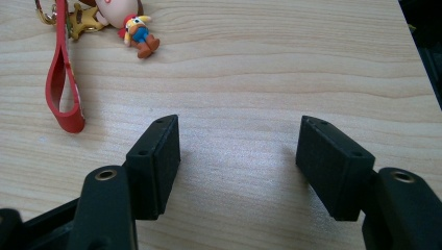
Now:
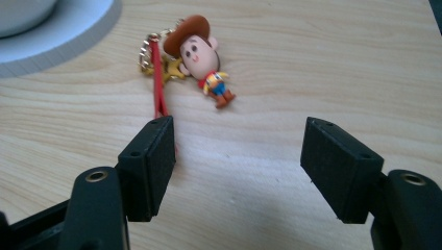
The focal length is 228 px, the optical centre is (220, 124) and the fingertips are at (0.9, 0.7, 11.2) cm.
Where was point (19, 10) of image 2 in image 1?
out of view
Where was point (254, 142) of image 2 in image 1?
[184, 91]
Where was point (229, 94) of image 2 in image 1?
[152, 39]
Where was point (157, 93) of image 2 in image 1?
[58, 46]
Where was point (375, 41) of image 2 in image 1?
out of view
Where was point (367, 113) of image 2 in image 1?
[311, 52]
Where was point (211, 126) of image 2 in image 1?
[133, 79]
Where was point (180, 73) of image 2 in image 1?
[97, 22]
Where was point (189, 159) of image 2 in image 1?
[103, 117]
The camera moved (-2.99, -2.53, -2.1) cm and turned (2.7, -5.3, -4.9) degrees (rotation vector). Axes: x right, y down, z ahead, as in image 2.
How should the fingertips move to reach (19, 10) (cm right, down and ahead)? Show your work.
Same point in image 1: out of view, so can't triangulate
Depth ~ 17.7 cm
Right of the camera ~ -15.8 cm
Down from the camera ~ -8.9 cm
Offset = (right, down, depth) - fingertips = (-15.8, -8.9, 17.7) - (0.9, 0.7, 11.2) = (-16.7, -9.6, 6.5) cm
Between the fingers? no
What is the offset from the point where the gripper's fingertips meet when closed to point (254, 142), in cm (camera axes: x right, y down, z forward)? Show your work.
Same point in image 1: (184, 91)
Lens distortion: small
With the camera's turn undone = (184, 91) rotated by (-2.7, 5.3, 4.9) degrees = (208, 100)
Shift in x = 208 - 254 = -46 px
Pixels from centre = 208 - 220 = -12 px
Depth = (focal length * move right - pixels from centre * move ahead) / shift = (228 * (-2.99) - (-12) * (-2.1)) / (-46) = (-681.72 - 25.2) / (-46) = -706.92 / (-46) = 15.4 cm
Right of the camera = (x - centre x) * depth / focal length = (254 - 220) * 15.4 / 228 = 2.3 cm
Down from the camera = (y - centre y) * depth / focal length = (142 - 124) * 15.4 / 228 = 1.2 cm
Offset = (right, down, depth) - fingertips = (2.3, 1.2, 15.4) - (0.9, 0.7, 11.2) = (1.4, 0.5, 4.2) cm
Between the fingers? no
